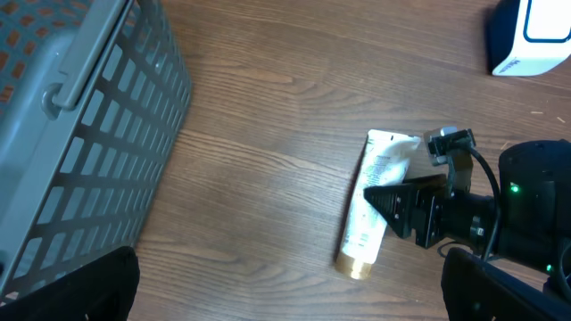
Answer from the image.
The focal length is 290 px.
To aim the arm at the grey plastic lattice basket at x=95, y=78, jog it 5.0 inches to the left and 1.5 inches up.
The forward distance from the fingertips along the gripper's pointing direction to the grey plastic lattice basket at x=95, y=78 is 4.9 inches.
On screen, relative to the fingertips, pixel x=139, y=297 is lower.
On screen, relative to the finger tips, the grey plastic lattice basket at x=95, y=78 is higher.
